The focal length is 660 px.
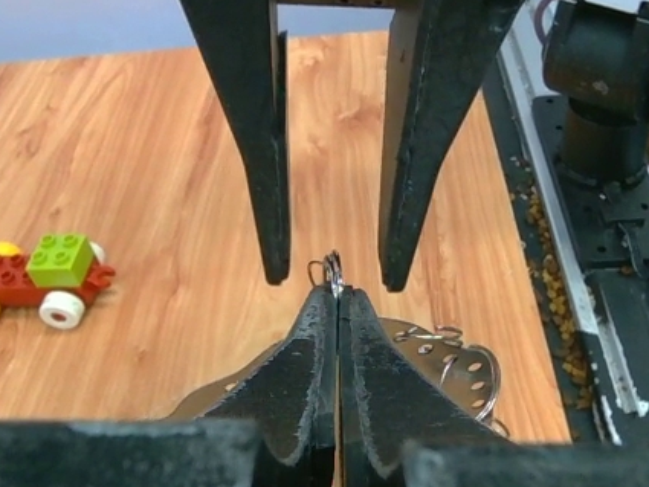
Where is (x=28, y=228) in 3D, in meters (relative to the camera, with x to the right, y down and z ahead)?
(-0.240, -0.013, 0.543)

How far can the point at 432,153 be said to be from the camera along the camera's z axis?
0.146 meters

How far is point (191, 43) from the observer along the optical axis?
0.791m

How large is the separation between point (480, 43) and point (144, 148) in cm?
51.5

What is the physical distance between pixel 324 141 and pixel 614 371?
0.999ft

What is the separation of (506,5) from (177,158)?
0.494m

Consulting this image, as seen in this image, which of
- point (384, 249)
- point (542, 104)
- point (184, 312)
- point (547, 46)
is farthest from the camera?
point (542, 104)

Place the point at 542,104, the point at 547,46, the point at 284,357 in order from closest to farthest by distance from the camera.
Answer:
the point at 284,357, the point at 547,46, the point at 542,104

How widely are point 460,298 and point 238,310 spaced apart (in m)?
0.151

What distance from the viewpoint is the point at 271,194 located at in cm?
15.0

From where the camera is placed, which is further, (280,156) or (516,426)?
(516,426)

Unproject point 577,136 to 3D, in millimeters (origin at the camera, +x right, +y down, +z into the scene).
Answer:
(184, -78, 472)

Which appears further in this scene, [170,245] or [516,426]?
[170,245]

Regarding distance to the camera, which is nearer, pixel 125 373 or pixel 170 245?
pixel 125 373

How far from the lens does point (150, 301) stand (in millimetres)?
472

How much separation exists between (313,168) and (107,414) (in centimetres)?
25.2

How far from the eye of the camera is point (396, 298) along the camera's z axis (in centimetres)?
44.9

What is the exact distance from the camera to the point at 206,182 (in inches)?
21.94

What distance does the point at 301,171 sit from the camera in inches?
21.79

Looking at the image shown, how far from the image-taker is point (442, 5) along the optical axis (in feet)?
0.399

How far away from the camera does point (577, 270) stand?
446 mm

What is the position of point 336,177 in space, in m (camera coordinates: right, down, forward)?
(0.010, -0.054, 0.542)

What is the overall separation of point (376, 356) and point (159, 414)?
1.102 ft
